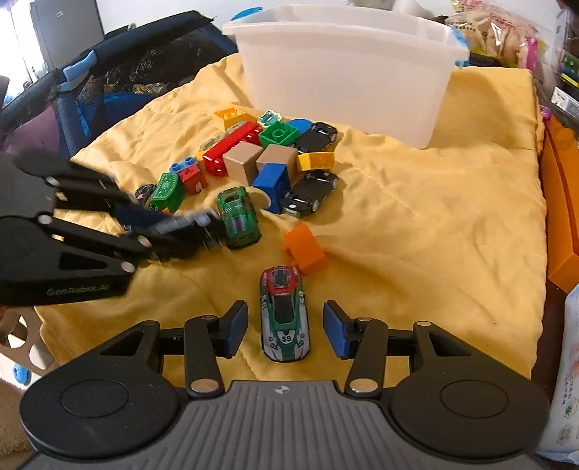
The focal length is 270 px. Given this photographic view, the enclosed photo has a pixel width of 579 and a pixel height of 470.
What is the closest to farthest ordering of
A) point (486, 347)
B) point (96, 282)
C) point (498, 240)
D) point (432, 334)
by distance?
point (432, 334)
point (96, 282)
point (486, 347)
point (498, 240)

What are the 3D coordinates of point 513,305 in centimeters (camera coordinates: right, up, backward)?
(17.3, -5.2, -15.0)

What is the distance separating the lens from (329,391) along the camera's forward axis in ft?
0.17

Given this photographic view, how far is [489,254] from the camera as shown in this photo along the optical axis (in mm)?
182

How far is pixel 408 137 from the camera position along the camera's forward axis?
275mm

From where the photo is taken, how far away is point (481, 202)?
0.700ft

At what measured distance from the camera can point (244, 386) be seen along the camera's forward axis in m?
0.05

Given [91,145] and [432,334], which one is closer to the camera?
[432,334]

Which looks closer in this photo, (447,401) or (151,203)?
(447,401)

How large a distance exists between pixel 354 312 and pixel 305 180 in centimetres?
12.1

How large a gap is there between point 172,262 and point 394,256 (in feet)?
0.56

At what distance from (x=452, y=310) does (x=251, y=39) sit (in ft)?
1.06

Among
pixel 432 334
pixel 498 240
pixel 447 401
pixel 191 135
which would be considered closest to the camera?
pixel 447 401

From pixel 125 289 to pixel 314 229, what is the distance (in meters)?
0.14

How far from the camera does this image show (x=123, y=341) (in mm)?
70

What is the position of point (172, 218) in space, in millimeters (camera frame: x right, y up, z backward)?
(-80, 12, -173)

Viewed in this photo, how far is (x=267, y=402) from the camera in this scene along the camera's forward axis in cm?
4.8

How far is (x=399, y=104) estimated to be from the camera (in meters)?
0.25

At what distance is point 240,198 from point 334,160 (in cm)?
10.5

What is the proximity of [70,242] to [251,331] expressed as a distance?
4.75 inches

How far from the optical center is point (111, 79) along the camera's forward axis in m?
0.88

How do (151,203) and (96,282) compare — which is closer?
(96,282)

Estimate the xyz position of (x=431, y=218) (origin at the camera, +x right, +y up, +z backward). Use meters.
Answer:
(0.121, 0.015, -0.208)
